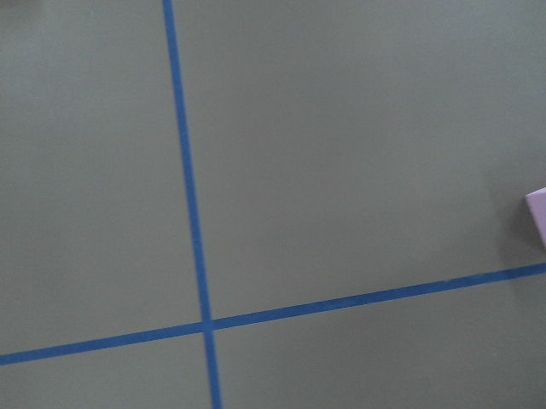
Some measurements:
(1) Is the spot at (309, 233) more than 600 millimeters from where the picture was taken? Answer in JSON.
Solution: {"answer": false}
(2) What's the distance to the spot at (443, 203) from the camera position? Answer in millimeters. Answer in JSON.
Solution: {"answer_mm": 387}
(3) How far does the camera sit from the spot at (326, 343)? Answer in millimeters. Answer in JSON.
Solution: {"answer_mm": 383}
